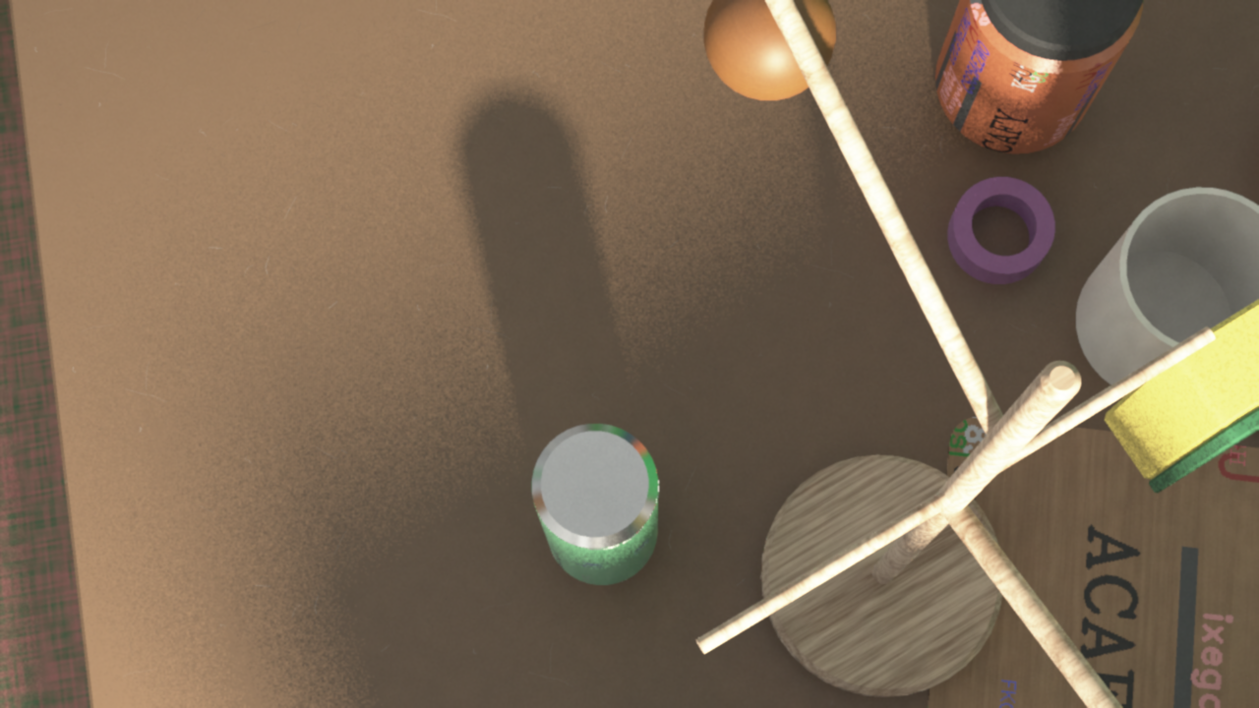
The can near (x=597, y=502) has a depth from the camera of 79.9 cm.
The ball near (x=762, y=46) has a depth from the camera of 57.8 cm.
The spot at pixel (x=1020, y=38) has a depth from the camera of 85.1 cm.
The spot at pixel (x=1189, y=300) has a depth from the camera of 95.1 cm.
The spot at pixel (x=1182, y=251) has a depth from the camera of 95.1 cm.
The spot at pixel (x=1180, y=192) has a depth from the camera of 87.2 cm.
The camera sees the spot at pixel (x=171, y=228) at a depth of 97.0 cm.
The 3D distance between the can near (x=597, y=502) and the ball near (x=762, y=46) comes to 27.5 cm.
